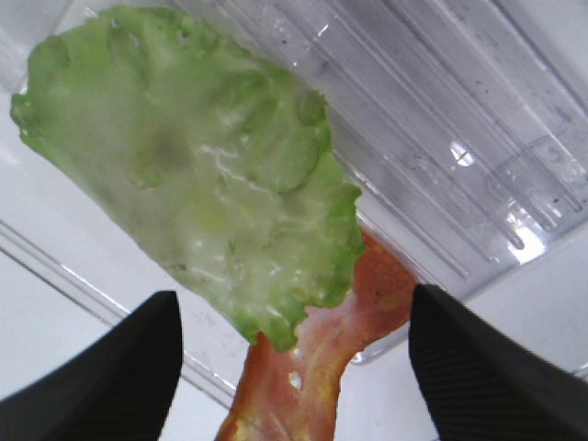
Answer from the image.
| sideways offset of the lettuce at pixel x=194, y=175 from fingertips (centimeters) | left by 3 |
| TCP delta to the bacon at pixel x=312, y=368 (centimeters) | right by 1, down by 5, forward by 4 |
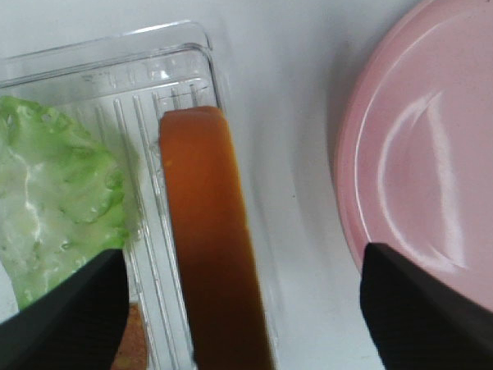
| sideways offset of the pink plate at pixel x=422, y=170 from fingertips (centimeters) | right by 10 |
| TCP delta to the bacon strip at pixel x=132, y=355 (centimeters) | left by 6, down by 11, forward by 8 |
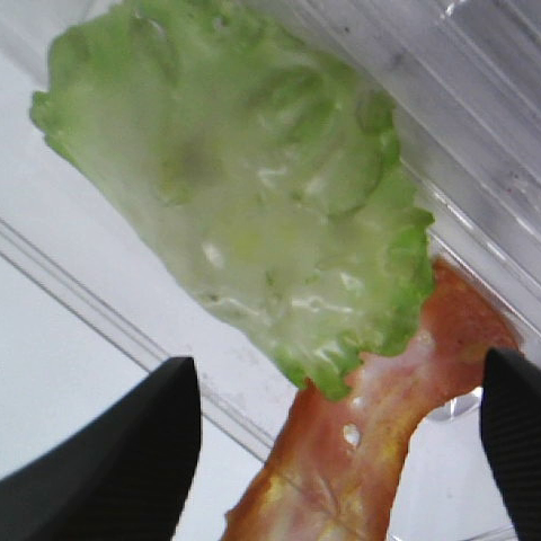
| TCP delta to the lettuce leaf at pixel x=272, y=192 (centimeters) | left by 1, up by 4, forward by 3 |
